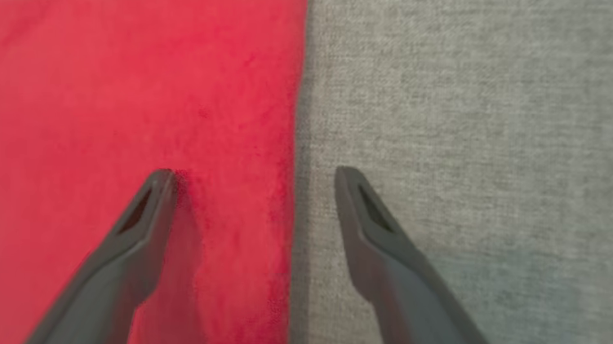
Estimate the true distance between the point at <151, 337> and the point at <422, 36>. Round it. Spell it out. Eleven centimetres
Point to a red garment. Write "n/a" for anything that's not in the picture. <42, 142>
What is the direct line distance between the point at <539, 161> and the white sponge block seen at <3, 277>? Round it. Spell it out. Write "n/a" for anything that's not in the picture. n/a
